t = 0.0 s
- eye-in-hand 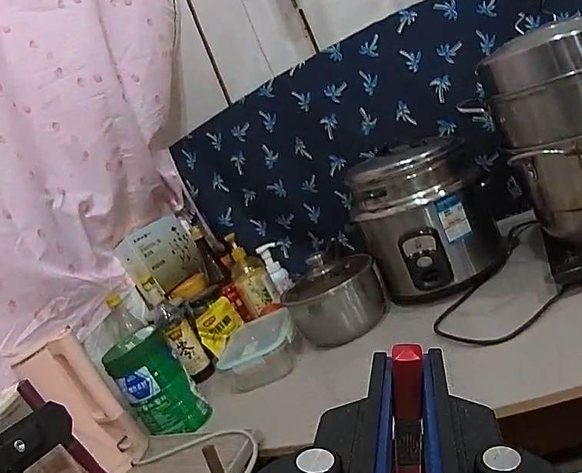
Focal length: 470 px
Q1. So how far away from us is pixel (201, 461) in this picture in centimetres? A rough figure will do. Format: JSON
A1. {"value_cm": 62}

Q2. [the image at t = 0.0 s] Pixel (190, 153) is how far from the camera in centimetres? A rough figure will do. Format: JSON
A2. {"value_cm": 125}

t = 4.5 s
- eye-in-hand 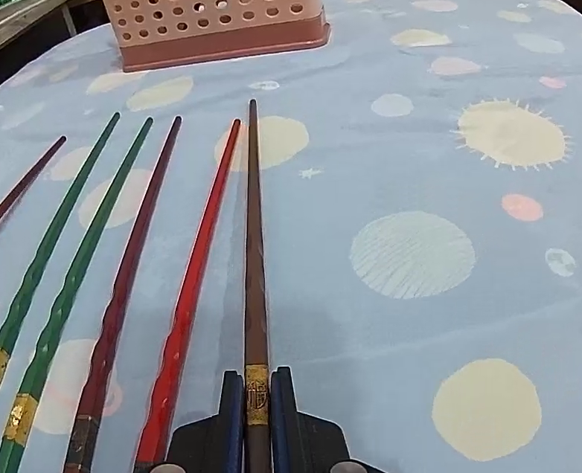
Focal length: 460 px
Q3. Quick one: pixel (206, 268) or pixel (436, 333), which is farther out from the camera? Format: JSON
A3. {"value": "pixel (206, 268)"}

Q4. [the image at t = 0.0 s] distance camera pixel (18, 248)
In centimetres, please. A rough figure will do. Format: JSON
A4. {"value_cm": 81}

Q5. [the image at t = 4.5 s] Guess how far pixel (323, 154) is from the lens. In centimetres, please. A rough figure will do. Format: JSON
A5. {"value_cm": 23}

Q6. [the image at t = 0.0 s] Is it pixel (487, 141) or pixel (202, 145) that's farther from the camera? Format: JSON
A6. {"value": "pixel (202, 145)"}

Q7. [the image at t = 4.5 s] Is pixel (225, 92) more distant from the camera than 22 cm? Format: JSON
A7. {"value": true}

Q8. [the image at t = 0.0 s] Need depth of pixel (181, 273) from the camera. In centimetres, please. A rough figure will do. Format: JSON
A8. {"value_cm": 118}

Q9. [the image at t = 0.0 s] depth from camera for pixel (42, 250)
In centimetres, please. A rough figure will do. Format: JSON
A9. {"value_cm": 86}

